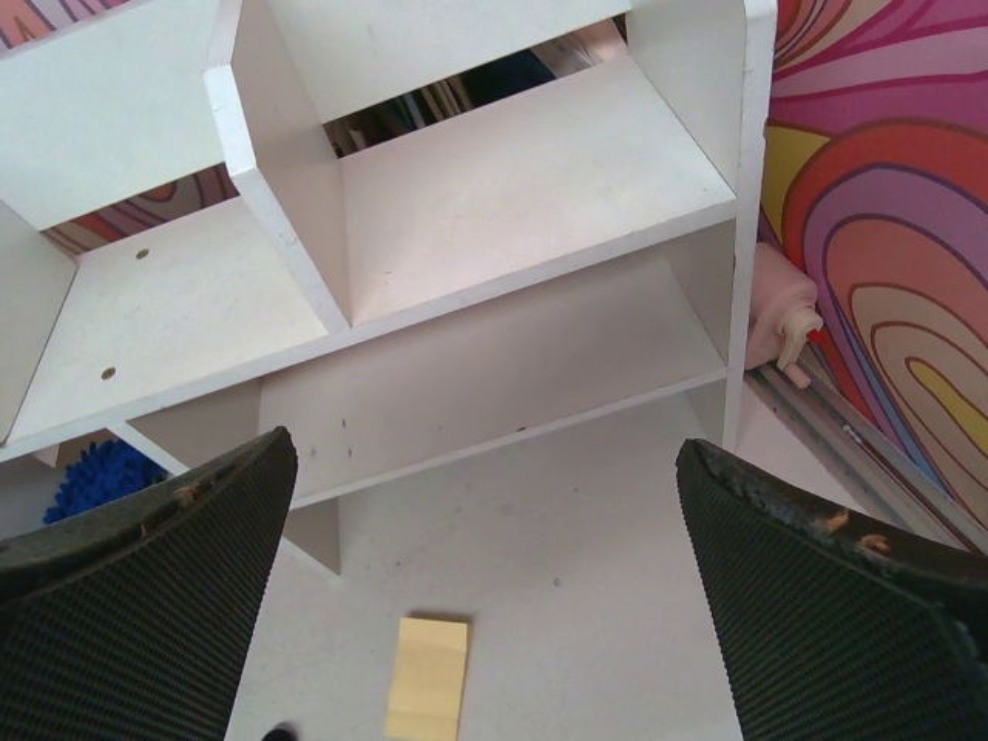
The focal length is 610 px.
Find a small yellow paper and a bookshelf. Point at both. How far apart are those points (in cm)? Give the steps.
Small yellow paper: pixel (429, 663), depth ≈ 42.2 cm
Bookshelf: pixel (516, 270), depth ≈ 27.5 cm
Gap across the image ≈ 25.2 cm
Depth gap = 42.2 - 27.5 = 14.7 cm
Straight-line distance = √(gap across the image² + depth gap²) = √(25.2² + 14.7²) = 29.2 cm
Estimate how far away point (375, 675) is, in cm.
43.4
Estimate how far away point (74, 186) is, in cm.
34.5
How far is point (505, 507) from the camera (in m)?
0.484
